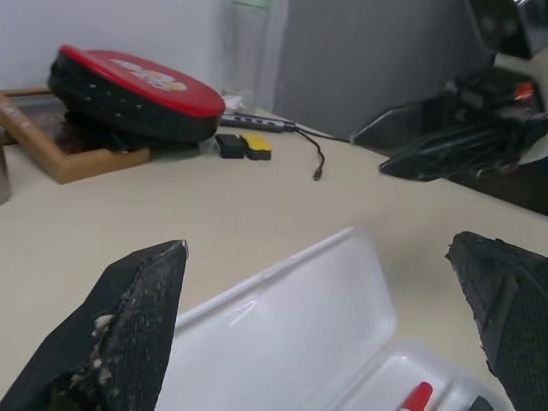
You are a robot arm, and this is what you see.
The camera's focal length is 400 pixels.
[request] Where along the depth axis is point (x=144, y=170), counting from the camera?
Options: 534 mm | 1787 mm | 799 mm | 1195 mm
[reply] 534 mm
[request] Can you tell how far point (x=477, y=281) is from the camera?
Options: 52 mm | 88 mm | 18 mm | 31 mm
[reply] 88 mm
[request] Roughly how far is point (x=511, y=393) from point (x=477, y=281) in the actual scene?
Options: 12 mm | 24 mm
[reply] 24 mm
